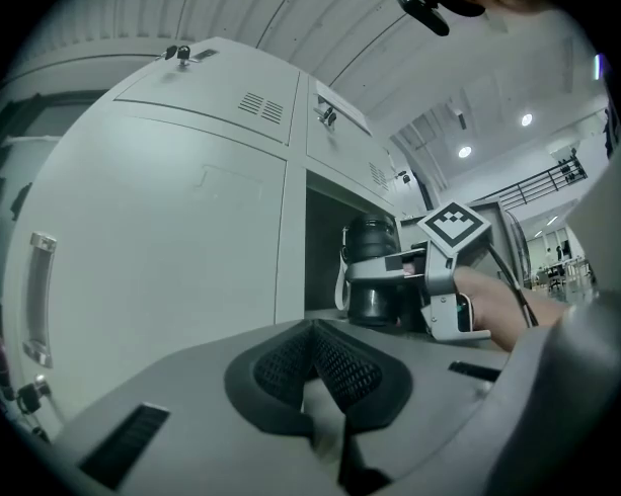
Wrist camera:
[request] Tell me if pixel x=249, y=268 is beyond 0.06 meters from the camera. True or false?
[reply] True.
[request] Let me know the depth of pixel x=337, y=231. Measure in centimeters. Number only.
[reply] 30.1
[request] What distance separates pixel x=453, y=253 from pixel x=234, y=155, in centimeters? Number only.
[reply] 25.2
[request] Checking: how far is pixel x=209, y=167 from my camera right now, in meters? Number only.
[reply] 0.124
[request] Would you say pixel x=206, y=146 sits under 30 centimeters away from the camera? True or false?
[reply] True.
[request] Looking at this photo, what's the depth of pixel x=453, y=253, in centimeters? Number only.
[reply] 12.0
